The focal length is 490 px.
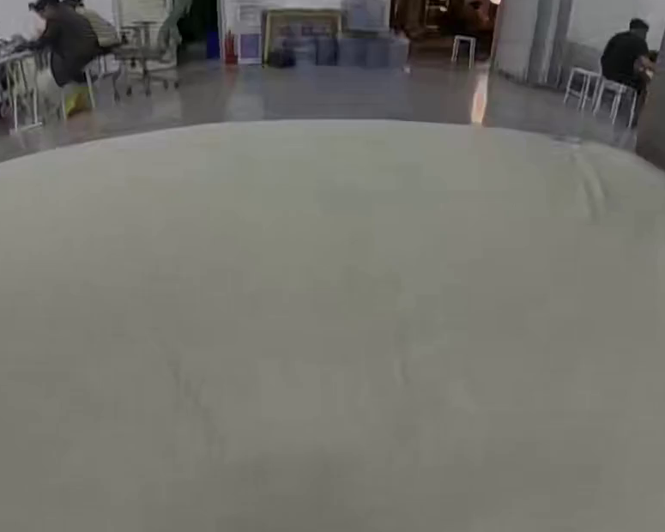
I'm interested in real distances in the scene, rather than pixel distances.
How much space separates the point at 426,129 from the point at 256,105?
10.556ft

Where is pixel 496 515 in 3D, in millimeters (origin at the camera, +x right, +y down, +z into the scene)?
(115, 167, 293)

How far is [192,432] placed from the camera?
0.357 meters

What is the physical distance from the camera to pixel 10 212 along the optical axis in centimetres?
81.2

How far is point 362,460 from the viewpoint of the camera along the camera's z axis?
13.20 inches

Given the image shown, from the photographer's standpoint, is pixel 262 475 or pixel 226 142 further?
pixel 226 142

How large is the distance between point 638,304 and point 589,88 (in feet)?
19.666

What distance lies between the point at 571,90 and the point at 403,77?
2.271 meters

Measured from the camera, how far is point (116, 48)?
184.93 inches

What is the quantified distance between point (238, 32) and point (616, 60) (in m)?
4.472

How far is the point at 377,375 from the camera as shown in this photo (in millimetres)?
416

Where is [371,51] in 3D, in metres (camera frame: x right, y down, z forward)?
(0.436, -2.731, 5.922)

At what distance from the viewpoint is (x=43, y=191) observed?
881 millimetres

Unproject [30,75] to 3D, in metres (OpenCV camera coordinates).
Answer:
(-2.884, -2.089, 4.152)

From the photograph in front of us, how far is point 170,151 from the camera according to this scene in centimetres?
102.2

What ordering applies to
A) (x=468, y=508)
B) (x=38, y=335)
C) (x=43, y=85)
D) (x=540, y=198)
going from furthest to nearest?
(x=43, y=85) → (x=540, y=198) → (x=38, y=335) → (x=468, y=508)

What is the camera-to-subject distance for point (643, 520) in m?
0.282

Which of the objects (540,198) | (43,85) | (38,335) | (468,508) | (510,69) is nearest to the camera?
(468,508)

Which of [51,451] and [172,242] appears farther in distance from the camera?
[172,242]

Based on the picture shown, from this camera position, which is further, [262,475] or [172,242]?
[172,242]

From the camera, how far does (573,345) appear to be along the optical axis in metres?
0.466

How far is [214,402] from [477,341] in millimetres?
256
